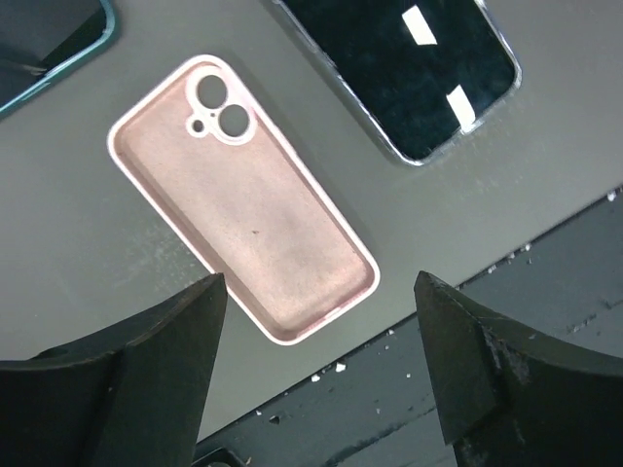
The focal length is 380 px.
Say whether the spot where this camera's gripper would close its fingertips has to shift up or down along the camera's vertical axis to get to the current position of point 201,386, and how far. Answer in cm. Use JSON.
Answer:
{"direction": "down", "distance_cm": 2.9}

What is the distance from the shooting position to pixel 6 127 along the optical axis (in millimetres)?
195

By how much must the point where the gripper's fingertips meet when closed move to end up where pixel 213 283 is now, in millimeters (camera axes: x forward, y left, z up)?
(-16, 37, 2)

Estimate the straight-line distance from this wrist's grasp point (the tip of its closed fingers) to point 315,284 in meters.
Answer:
0.074

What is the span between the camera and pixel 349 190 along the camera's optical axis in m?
0.209

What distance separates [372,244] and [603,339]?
6.16 inches

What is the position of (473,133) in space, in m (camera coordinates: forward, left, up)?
(0.203, -0.084, 0.054)

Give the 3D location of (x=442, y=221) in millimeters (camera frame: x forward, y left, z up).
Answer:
(216, -71, 7)

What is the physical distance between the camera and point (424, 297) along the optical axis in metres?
0.135

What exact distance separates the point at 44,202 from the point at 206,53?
12.0 centimetres

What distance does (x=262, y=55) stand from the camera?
190mm

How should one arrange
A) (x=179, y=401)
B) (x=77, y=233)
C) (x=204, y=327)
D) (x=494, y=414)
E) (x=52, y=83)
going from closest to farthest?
1. (x=494, y=414)
2. (x=179, y=401)
3. (x=204, y=327)
4. (x=52, y=83)
5. (x=77, y=233)

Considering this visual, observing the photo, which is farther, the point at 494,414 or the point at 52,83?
the point at 52,83

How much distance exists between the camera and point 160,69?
0.624ft

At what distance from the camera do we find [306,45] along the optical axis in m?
0.188

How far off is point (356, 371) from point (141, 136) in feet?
0.603

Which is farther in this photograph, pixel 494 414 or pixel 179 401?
pixel 179 401

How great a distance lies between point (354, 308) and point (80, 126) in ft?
0.592

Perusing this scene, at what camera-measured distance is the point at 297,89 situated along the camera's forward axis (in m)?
0.195

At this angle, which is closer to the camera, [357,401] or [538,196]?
[538,196]

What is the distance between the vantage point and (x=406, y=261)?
0.726 ft

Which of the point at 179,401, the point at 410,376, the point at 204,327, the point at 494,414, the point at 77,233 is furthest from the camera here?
the point at 410,376

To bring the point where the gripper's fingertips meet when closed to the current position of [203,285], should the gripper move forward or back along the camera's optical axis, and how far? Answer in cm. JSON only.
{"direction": "back", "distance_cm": 2.2}

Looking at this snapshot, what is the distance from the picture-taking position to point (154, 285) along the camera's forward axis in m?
0.221

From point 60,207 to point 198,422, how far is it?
0.509 ft

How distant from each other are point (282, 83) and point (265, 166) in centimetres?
4.3

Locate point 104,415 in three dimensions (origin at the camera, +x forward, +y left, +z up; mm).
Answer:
(68, 38, -33)
